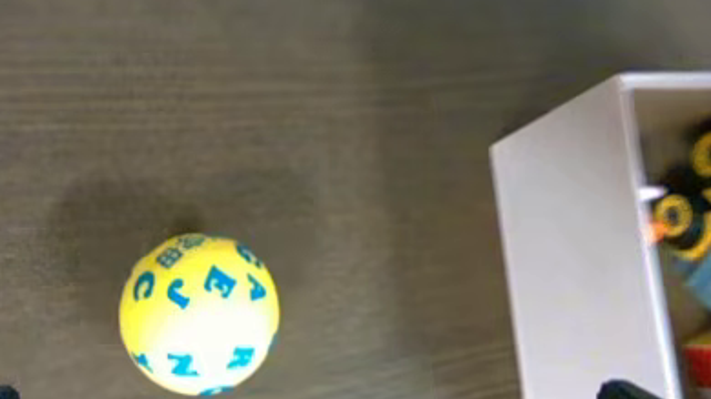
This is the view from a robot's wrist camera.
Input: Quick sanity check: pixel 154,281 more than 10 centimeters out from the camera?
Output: yes
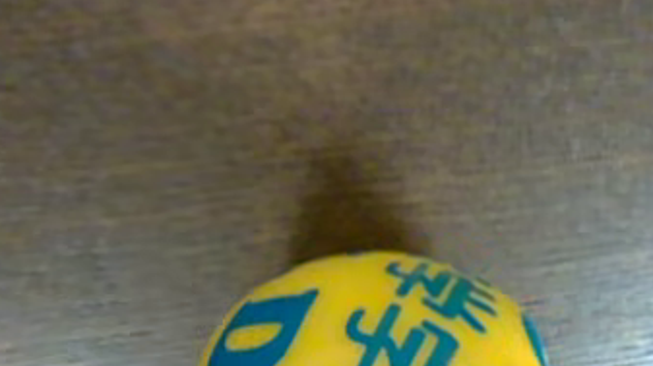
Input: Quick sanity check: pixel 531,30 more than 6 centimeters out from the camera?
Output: yes
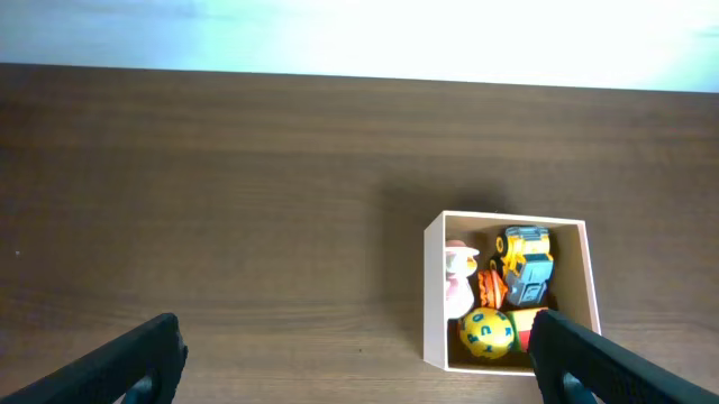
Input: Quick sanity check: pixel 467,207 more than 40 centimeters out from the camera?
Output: yes
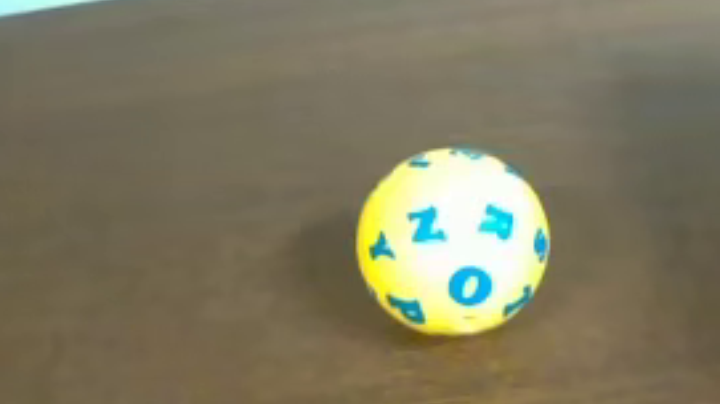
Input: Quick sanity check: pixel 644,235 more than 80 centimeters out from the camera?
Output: no
